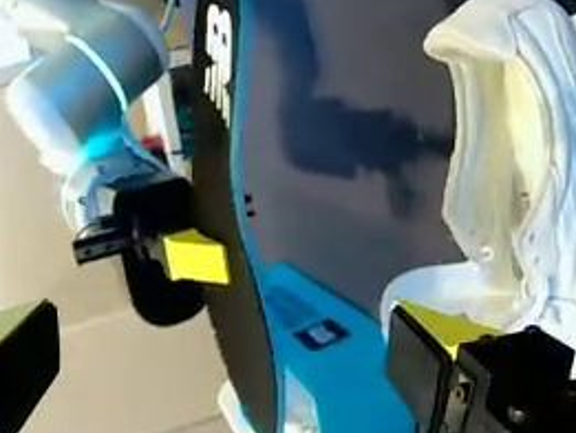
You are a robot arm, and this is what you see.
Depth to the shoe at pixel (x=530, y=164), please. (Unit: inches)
11.2 in
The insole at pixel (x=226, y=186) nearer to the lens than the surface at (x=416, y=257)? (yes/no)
yes
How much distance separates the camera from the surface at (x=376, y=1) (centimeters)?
40.9 cm
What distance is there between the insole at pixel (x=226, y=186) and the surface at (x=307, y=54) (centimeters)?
39.4 cm
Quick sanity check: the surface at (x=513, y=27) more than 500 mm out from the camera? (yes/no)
no
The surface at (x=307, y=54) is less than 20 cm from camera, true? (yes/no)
no
